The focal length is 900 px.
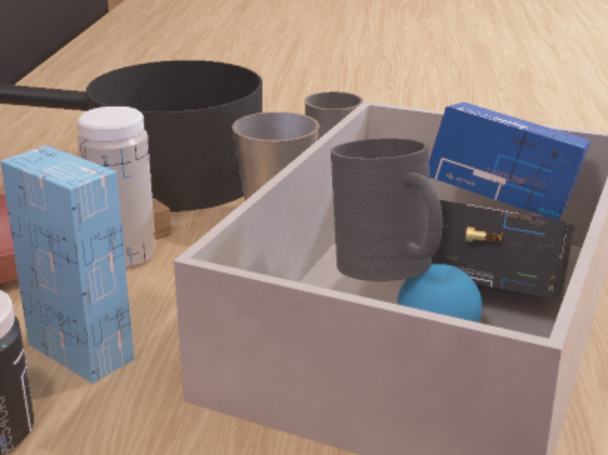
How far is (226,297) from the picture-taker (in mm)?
612

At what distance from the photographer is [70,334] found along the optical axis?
2.246 ft

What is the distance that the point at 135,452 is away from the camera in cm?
62.0

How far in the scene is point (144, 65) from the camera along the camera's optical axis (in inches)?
42.60

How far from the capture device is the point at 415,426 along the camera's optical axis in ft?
1.938

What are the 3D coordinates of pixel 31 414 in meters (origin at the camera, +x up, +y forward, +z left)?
(-0.133, 0.631, 0.194)

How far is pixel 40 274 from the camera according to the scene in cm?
68.3

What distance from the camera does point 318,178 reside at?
2.704 ft

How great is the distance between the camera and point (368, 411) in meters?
0.602

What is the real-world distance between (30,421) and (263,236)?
0.760 ft

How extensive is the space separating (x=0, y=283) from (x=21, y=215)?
18.3cm

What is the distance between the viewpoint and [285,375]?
619 millimetres

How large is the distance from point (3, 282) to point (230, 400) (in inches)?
11.46

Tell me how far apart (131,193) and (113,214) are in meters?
0.165

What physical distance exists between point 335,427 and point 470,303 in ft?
0.514

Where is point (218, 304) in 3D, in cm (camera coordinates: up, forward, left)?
(-5.3, 61.8, 5.9)

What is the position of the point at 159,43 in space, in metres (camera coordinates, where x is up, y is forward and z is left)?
(0.335, 1.614, 0.264)
